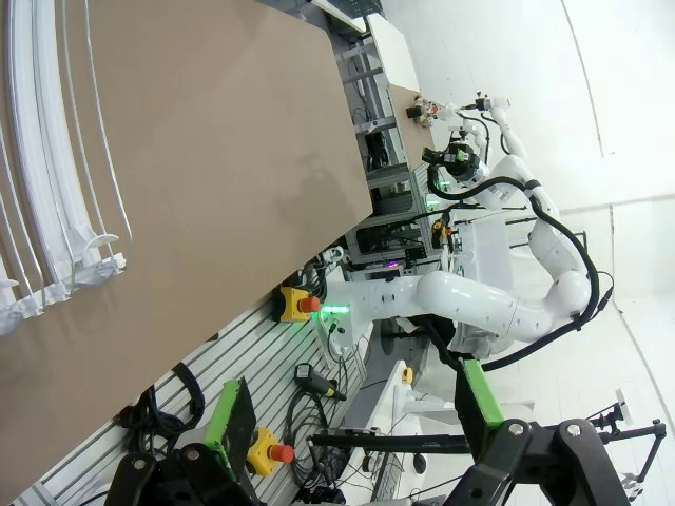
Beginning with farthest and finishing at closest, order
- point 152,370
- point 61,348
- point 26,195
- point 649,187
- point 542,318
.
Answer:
point 649,187
point 542,318
point 152,370
point 61,348
point 26,195

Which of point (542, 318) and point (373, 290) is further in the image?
point (373, 290)

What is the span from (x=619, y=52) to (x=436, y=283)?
4186 mm

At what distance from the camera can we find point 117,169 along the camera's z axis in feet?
1.297

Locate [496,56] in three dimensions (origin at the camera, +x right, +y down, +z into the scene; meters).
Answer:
(1.672, -2.400, 3.530)

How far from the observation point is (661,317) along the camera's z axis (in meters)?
3.275

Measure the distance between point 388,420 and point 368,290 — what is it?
18.53 inches

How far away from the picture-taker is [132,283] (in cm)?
40.8

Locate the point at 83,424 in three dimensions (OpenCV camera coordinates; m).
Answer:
(-0.279, 0.161, 0.317)

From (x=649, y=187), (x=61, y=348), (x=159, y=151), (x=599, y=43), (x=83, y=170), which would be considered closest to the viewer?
(x=61, y=348)

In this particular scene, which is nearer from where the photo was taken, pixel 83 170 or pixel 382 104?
pixel 83 170

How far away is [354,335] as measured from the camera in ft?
3.573

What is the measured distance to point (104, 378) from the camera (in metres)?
0.355

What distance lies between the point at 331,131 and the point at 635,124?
13.451ft

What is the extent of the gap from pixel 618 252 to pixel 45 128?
5.027 meters

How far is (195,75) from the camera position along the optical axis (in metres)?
0.524

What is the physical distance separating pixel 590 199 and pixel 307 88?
13.389 ft

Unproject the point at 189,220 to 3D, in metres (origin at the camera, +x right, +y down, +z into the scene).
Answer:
(-0.220, -0.073, 0.504)

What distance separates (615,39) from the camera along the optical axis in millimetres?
2829

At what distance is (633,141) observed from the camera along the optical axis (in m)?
3.221

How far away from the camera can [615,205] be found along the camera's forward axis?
11.777 ft

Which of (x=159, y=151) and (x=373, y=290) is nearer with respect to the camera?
(x=159, y=151)

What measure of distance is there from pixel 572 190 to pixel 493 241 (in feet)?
5.582
